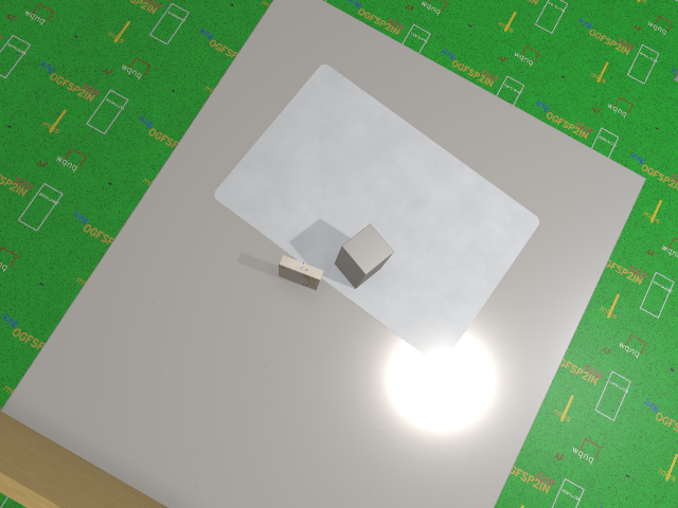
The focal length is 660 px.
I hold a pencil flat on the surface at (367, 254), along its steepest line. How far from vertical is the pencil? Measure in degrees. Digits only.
90
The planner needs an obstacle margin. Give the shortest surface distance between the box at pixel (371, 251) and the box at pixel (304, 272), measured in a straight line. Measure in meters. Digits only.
0.043
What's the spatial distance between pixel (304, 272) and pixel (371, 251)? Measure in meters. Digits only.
0.118
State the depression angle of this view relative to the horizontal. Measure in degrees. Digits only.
77
